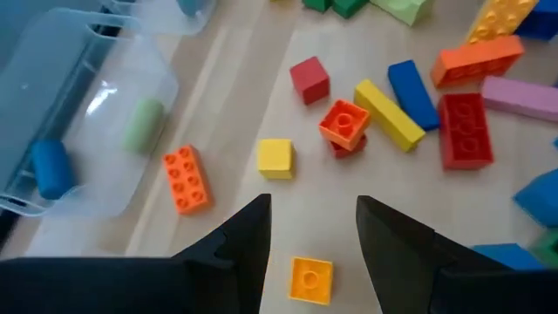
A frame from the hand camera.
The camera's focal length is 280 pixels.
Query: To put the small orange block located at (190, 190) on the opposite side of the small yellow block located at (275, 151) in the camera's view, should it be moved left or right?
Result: Right.
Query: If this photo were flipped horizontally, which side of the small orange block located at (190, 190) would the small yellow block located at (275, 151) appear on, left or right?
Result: Left.
